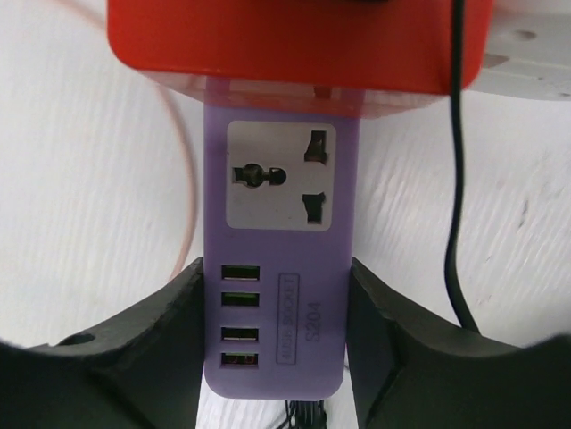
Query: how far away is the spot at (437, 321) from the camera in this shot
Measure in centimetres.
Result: I'd estimate 8.5 cm.
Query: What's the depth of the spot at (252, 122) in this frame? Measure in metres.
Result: It's about 0.113 m away.
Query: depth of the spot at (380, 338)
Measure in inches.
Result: Roughly 3.3 in from the viewpoint.
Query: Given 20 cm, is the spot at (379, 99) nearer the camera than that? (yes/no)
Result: yes
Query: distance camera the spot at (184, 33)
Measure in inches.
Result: About 2.8 in from the camera.
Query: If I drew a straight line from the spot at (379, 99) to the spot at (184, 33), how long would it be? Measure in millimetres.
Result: ~43 mm
